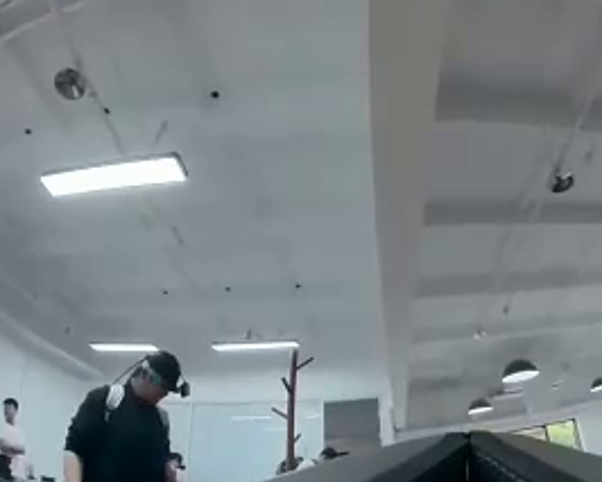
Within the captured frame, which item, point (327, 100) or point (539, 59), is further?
point (327, 100)

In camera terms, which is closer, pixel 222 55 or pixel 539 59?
pixel 539 59

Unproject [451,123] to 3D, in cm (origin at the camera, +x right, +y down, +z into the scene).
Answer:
(112.1, -97.9, 251.4)

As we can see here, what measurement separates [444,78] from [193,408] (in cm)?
623.5

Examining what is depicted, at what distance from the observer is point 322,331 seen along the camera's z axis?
615.0 centimetres

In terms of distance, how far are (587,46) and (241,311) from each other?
561.1 cm

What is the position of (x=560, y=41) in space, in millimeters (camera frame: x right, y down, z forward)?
(1716, -1585, 1859)

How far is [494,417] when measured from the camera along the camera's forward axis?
6214 millimetres

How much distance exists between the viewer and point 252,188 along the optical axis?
3.694 m

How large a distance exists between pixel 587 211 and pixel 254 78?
12.487 ft

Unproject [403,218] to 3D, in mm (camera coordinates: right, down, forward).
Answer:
(434, -104, 1462)

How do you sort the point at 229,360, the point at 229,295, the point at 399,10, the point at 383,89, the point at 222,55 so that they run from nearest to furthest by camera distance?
the point at 399,10
the point at 383,89
the point at 222,55
the point at 229,295
the point at 229,360

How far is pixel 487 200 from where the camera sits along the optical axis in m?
3.308

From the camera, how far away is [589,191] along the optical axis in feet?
9.396

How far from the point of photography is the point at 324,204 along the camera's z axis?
374.6 cm

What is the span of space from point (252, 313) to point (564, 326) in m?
5.590

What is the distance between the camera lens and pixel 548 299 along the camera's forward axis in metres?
4.416

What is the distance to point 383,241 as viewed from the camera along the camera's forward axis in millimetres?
1593

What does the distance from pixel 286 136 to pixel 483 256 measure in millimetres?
2765

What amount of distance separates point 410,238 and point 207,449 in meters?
5.708

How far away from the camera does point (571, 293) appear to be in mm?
4198

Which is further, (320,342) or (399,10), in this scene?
(320,342)

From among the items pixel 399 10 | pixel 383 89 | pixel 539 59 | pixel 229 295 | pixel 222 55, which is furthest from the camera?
pixel 229 295
